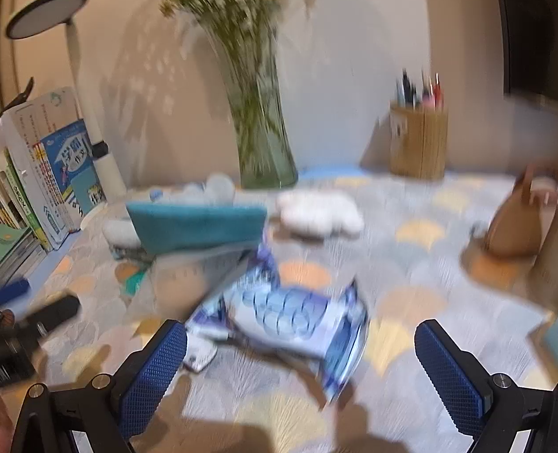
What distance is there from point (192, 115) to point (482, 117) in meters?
0.556

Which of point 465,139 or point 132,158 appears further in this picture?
point 132,158

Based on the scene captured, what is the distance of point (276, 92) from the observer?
1.288 feet

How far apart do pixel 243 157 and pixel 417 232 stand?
0.304 metres

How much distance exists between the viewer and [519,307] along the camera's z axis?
0.154 m

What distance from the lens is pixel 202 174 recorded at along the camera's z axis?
551 millimetres

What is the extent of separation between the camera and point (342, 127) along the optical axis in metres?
0.455

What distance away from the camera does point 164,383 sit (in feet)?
0.266

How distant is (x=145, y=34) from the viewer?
407 millimetres

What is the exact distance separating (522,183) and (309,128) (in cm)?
36.1

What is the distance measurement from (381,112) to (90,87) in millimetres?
637

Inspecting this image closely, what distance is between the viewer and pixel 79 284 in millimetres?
270

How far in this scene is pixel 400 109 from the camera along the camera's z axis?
0.366 m

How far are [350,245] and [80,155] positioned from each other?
0.538 m

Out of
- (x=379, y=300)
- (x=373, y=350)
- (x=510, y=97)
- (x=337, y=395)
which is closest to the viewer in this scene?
(x=337, y=395)

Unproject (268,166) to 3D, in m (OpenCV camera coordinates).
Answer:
(-0.017, -0.099, 0.445)

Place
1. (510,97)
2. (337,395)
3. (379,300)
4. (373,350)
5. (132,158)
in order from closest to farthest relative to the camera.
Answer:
1. (337,395)
2. (373,350)
3. (379,300)
4. (510,97)
5. (132,158)

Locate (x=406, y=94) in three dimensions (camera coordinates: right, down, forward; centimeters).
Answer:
(19.5, -21.2, 35.9)

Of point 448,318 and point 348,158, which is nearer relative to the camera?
point 448,318

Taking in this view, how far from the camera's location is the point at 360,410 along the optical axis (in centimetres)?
13.0

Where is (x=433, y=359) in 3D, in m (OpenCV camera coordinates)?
(0.056, 0.048, 0.079)

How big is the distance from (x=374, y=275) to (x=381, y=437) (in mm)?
138

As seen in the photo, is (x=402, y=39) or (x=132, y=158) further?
(x=132, y=158)
